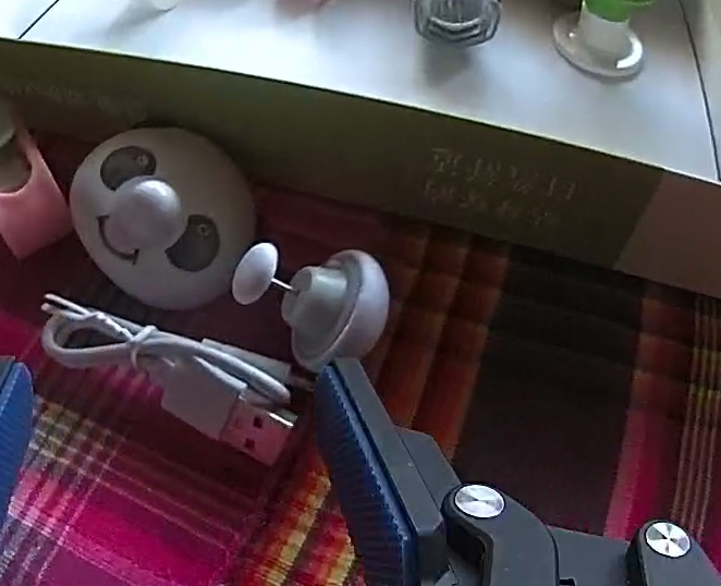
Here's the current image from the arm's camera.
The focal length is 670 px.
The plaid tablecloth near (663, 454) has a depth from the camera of 135 mm.
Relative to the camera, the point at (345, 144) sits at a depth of 148 mm.
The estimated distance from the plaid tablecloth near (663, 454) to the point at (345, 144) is 100 mm.
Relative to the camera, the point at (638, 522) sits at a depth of 126 mm.
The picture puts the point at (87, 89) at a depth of 154 mm.
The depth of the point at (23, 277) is 151 mm.
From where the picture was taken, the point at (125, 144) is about 143 mm away.
